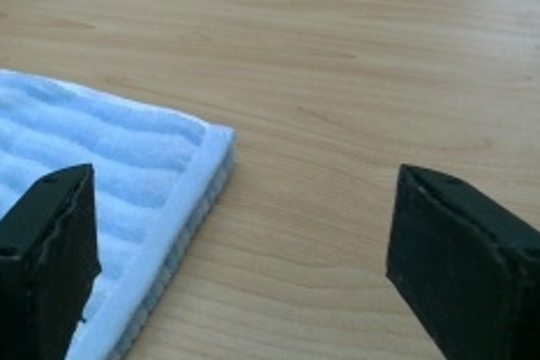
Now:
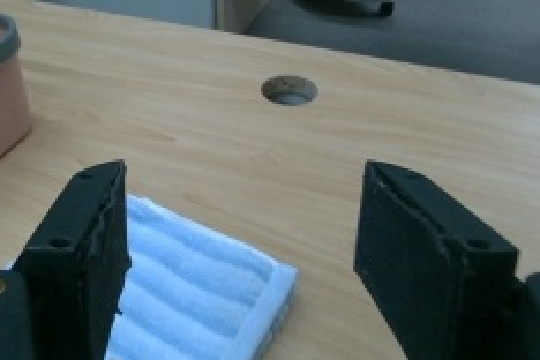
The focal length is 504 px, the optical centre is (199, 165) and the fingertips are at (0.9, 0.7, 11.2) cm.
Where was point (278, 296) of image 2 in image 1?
[212, 159]
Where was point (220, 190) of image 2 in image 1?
[146, 70]
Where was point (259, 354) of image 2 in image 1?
[194, 224]
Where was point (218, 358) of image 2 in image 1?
[143, 232]
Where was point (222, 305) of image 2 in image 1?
[147, 176]
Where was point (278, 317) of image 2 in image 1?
[213, 183]
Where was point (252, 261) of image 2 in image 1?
[180, 125]
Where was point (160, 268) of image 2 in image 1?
[73, 146]
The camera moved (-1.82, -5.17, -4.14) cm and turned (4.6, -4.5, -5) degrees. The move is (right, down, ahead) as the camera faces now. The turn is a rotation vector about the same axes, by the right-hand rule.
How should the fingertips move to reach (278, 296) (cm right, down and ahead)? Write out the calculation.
Same point in image 1: (212, 159)
Lens distortion: small
Without the rotation = (212, 159) rotated by (-4.6, 4.5, 5) degrees = (251, 202)
Parallax in y = 202 − 296 = -94 px
Pixels from centre = 202 − 165 = 37 px
Depth = (focal length × move down − pixels from centre × move ahead) ÷ parallax = (504 × (-5.17) − 37 × (-4.14)) ÷ (-94) = (-2605.68 − (-153.18)) ÷ (-94) = -2452.5 ÷ (-94) = 26.1 cm
Right of the camera = (x − centre x) × depth ÷ focal length = (278 − 199) × 26.1 ÷ 504 = 4.1 cm
Down from the camera = (y − centre y) × depth ÷ focal length = (296 − 165) × 26.1 ÷ 504 = 6.8 cm
From the fingertips = (right, down, depth) − fingertips = (4.1, 6.8, 26.1) − (0.9, 0.7, 11.2) = (3.2, 6.1, 14.9) cm
Between the fingers? no
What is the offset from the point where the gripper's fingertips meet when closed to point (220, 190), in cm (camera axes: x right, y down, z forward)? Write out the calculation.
Same point in image 1: (146, 70)
Lens distortion: small
Without the rotation = (146, 70) rotated by (-4.6, 4.5, 5) degrees = (193, 109)
Parallax in y = 109 − 190 = -81 px
Pixels from centre = 109 − 165 = -56 px
Depth = (focal length × move down − pixels from centre × move ahead) ÷ parallax = (504 × (-5.17) − (-56) × (-4.14)) ÷ (-81) = (-2605.68 − 231.84) ÷ (-81) = -2837.52 ÷ (-81) = 35.0 cm
Right of the camera = (x − centre x) × depth ÷ focal length = (220 − 199) × 35.0 ÷ 504 = 1.5 cm
Down from the camera = (y − centre y) × depth ÷ focal length = (190 − 165) × 35.0 ÷ 504 = 1.7 cm
From the fingertips = (right, down, depth) − fingertips = (1.5, 1.7, 35.0) − (0.9, 0.7, 11.2) = (0.6, 1.0, 23.8) cm
Between the fingers? no
